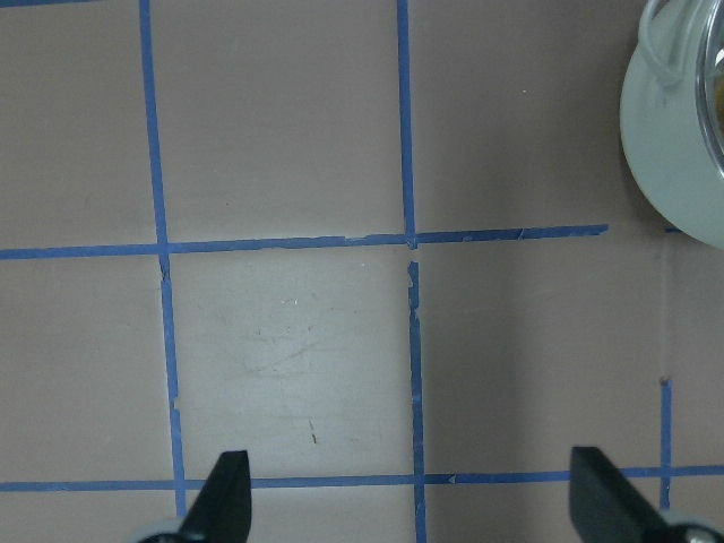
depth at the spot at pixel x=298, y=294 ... 49.8cm
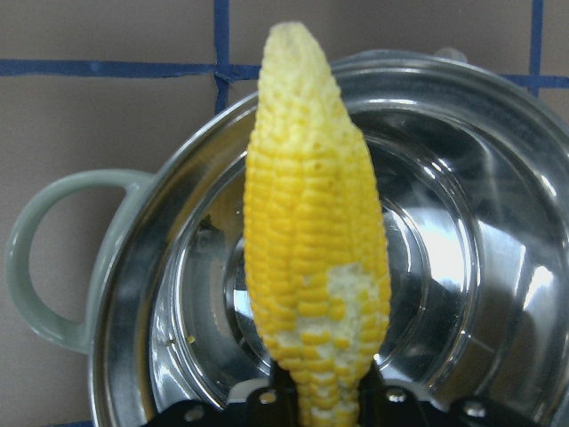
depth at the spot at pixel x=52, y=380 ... 27.0cm
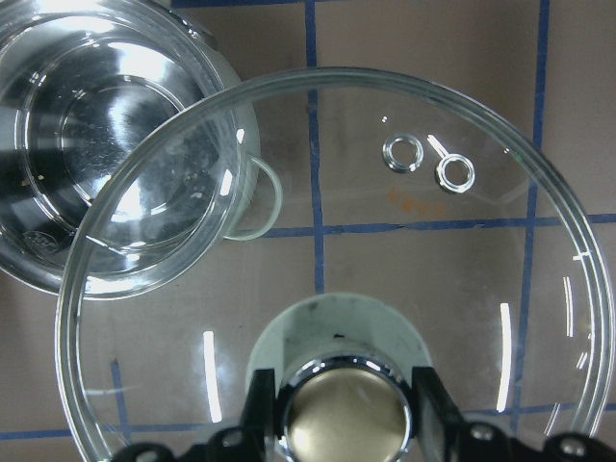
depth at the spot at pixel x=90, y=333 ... 50.8cm
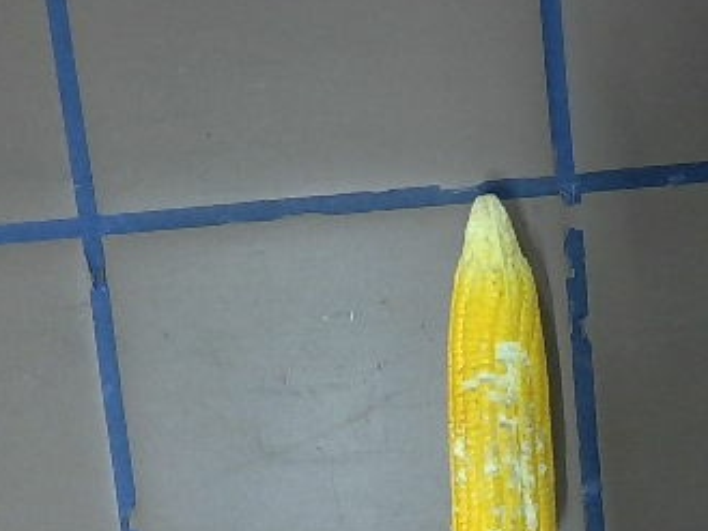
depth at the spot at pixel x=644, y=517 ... 48.5cm
